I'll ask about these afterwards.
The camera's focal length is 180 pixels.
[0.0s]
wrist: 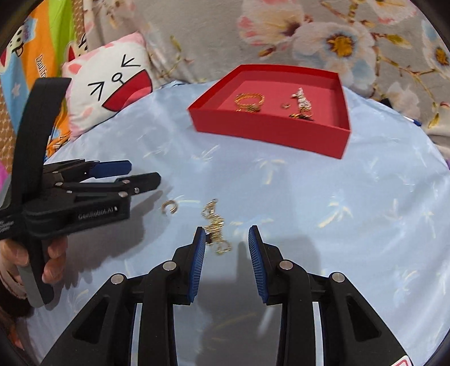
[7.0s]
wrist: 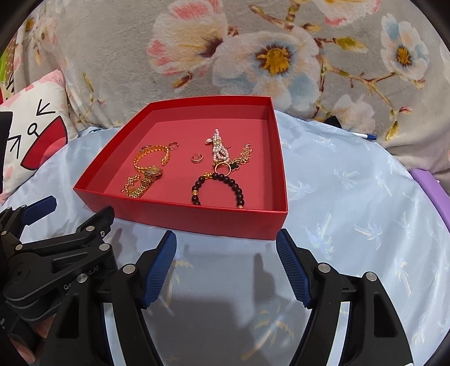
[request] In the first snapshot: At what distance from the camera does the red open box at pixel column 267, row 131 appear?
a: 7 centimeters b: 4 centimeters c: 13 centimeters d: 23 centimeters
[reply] d
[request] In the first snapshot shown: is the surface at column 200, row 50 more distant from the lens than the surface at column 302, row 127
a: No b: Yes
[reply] b
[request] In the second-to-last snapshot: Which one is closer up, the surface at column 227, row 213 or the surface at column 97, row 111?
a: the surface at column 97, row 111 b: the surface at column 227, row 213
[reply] b
